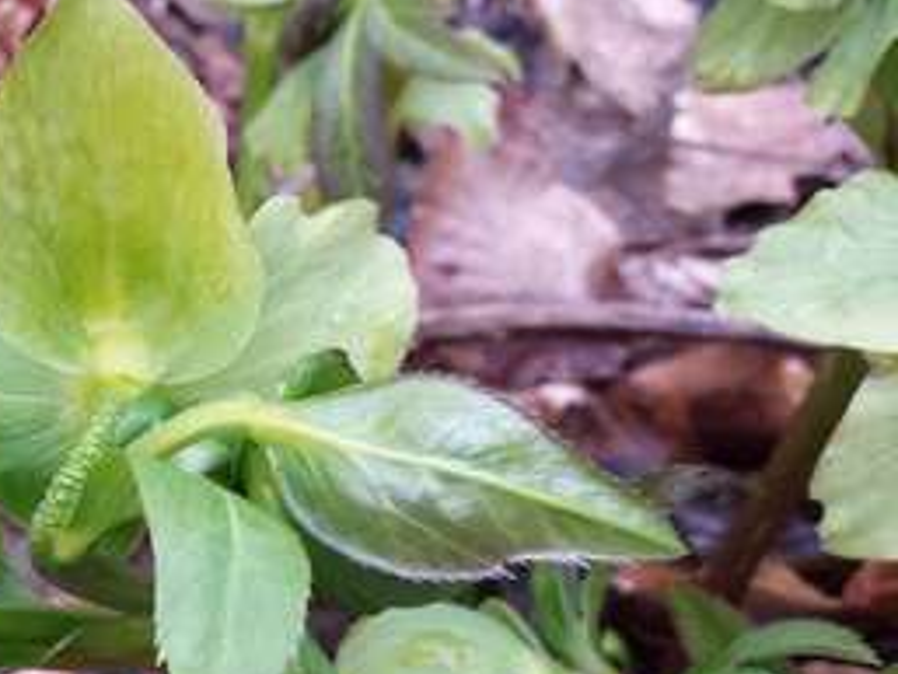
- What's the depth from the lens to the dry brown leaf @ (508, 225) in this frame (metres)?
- 0.529 m
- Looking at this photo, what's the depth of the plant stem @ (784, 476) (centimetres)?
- 39.4 cm
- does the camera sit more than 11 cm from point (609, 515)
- Yes
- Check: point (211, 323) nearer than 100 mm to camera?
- No
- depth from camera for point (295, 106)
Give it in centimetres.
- 42.3 cm
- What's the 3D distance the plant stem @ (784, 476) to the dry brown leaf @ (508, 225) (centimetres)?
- 14.7 cm
